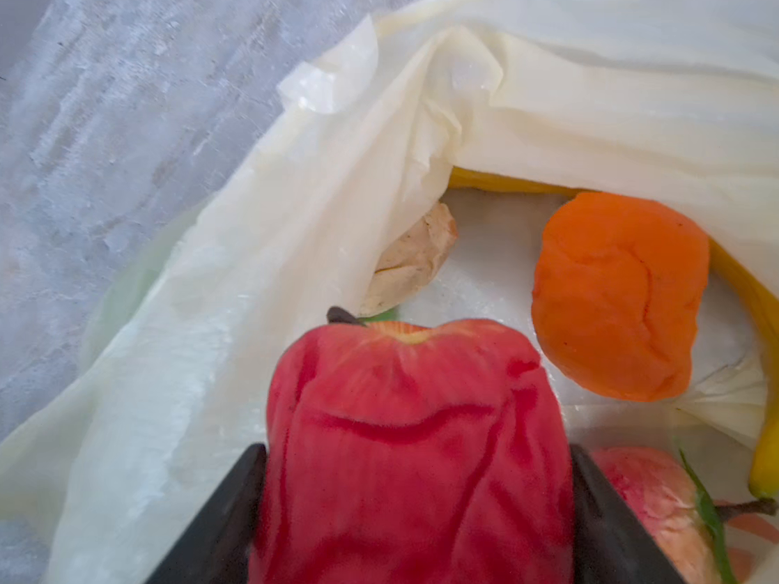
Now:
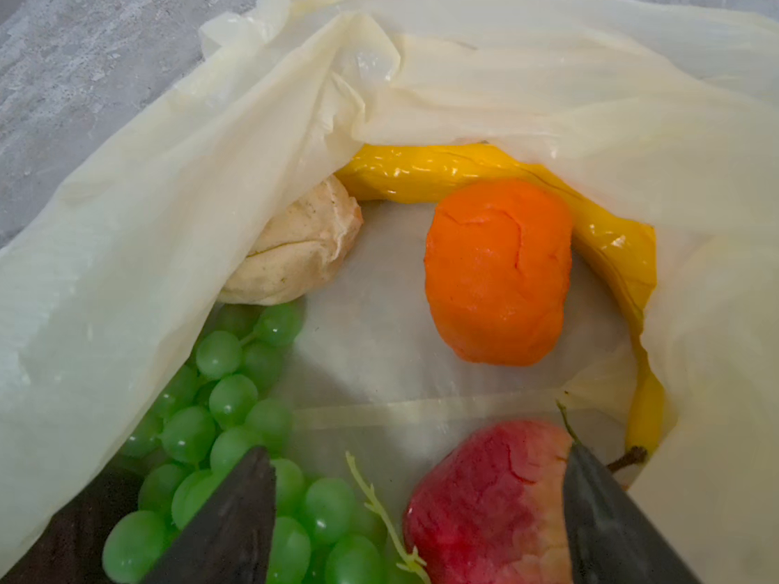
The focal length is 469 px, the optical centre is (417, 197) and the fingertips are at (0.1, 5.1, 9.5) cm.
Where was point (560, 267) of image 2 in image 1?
[694, 316]
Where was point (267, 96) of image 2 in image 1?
[361, 159]
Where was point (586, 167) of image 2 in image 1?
[748, 249]
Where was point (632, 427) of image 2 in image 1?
[757, 460]
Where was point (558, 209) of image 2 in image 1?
[694, 247]
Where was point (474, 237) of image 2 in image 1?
[595, 280]
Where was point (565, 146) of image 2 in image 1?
[725, 221]
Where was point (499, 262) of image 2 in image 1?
[624, 313]
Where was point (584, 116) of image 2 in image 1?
[755, 192]
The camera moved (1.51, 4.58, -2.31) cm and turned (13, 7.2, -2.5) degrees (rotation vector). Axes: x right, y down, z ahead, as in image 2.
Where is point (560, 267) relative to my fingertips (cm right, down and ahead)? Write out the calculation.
In image 1: (694, 316)
Lens distortion: small
Corrected for the turn = (694, 316) rotated by (-13, -7.2, 2.5) degrees = (632, 438)
Parallax in y = 438 - 267 = 171 px
Pixels from centre = 438 - 197 = 241 px
Depth = (focal length * move down - pixels from centre * move ahead) / parallax = (469 * 4.58 - 241 * (-2.31)) / 171 = (2148.02 - (-556.71)) / 171 = 2704.73 / 171 = 15.8 cm
Right of the camera: about 4.8 cm
Down from the camera: about 2.2 cm
Offset = (right, down, depth) - fingertips = (4.8, 2.2, 15.8) - (0.1, 5.1, 9.5) = (4.7, -2.9, 6.3) cm
Between the fingers? no
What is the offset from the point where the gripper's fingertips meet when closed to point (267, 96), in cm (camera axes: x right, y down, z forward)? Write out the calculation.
In image 1: (361, 159)
Lens distortion: small
Corrected for the turn = (361, 159) rotated by (-13, -7.2, 2.5) degrees = (299, 263)
Parallax in y = 263 - 96 = 167 px
Pixels from centre = 263 - 197 = 66 px
Depth = (focal length * move down - pixels from centre * move ahead) / parallax = (469 * 4.58 - 66 * (-2.31)) / 167 = (2148.02 - (-152.46)) / 167 = 2300.48 / 167 = 13.8 cm
Right of the camera: about -4.4 cm
Down from the camera: about -2.8 cm
Offset = (right, down, depth) - fingertips = (-4.4, -2.8, 13.8) - (0.1, 5.1, 9.5) = (-4.5, -7.9, 4.3) cm
Between the fingers? no
